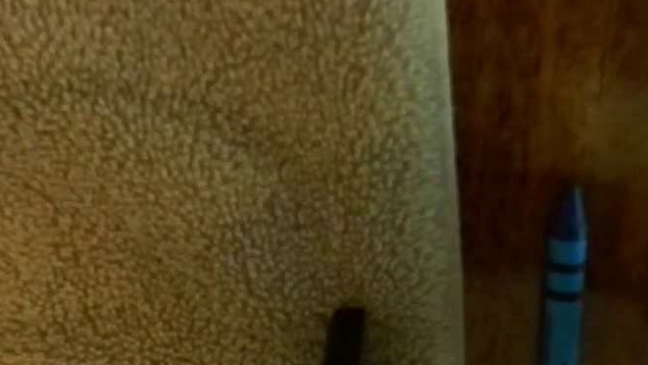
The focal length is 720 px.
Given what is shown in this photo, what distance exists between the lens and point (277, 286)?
160 mm

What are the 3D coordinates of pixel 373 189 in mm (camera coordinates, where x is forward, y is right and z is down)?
(151, 10, 2)

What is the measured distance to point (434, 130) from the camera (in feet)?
0.482

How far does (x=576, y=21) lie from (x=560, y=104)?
0.016 m

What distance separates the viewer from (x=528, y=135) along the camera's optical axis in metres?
0.144

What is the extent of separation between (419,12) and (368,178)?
35 millimetres

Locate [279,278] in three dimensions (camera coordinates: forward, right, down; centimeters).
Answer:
(15.9, -1.0, 2.1)

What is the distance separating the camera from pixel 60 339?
169mm

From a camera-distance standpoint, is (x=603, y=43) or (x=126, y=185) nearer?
(x=603, y=43)

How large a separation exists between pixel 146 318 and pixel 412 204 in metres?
0.066

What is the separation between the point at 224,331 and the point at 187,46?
62 millimetres

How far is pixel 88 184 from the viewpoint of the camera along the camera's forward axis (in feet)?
0.523

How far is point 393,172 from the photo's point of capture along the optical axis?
0.491 feet

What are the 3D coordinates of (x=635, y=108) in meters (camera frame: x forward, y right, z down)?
(0.140, 0.062, -0.015)

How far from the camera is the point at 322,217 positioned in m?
0.155

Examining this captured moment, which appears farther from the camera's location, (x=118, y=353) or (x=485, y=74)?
(x=118, y=353)

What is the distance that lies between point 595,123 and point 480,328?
0.051 meters

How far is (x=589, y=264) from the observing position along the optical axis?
149 millimetres

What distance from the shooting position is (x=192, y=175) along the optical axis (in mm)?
155

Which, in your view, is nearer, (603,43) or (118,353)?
(603,43)

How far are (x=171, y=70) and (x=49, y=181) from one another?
37 mm
